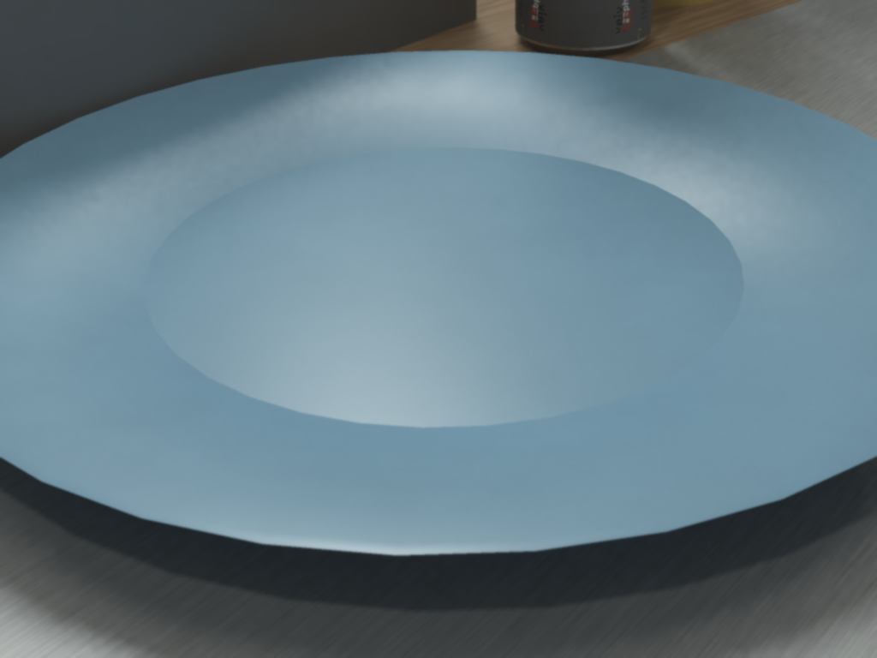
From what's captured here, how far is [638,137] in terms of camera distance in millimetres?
399

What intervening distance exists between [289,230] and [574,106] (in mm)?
113

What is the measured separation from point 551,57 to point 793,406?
0.692 ft

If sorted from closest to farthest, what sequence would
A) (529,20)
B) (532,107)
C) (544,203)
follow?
(544,203) → (532,107) → (529,20)

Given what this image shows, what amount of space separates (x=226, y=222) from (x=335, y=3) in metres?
0.143

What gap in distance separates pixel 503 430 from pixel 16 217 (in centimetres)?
15.5

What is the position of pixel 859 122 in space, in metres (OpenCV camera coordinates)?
(0.140, -0.068, 0.431)

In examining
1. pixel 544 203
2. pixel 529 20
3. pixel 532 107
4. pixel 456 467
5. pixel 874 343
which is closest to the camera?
pixel 456 467

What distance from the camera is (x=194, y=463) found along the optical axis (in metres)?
0.248

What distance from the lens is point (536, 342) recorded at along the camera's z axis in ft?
0.994

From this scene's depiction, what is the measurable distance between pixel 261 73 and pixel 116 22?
0.170 feet

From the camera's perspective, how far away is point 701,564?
0.241 m

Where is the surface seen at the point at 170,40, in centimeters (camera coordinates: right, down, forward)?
(-8.7, -9.3, 42.0)

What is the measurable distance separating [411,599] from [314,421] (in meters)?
0.054

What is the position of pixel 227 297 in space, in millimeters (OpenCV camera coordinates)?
(-53, -8, 324)

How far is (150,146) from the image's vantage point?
39.0cm

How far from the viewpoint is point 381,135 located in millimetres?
410

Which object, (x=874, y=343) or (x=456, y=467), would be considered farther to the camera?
(x=874, y=343)

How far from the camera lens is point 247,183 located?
0.385m

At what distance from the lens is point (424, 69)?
0.438 m

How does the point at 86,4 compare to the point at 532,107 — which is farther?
the point at 532,107

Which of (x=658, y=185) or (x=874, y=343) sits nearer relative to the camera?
(x=874, y=343)

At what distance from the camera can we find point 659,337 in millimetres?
304
